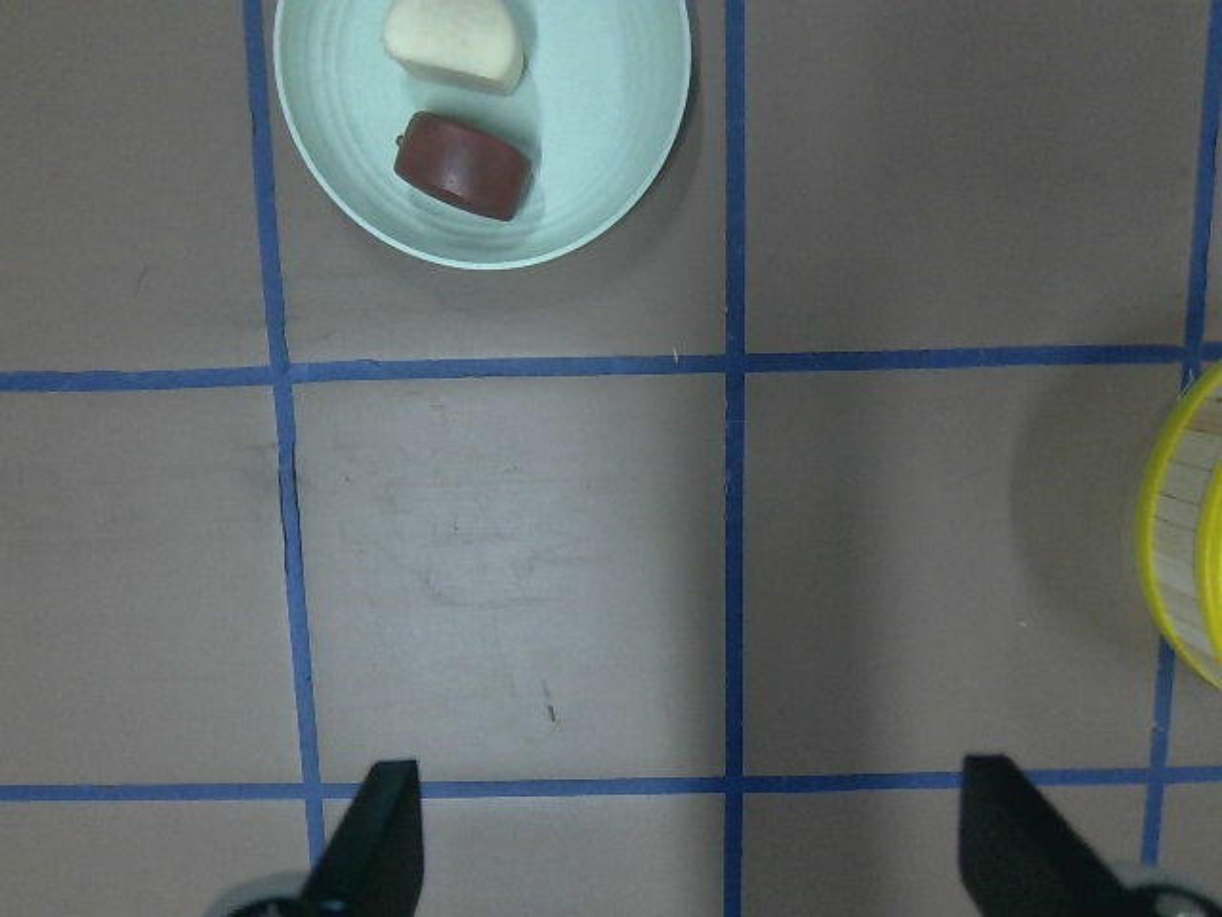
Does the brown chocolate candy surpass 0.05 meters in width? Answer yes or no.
no
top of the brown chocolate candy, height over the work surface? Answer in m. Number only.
0.043
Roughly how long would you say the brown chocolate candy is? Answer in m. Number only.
0.062
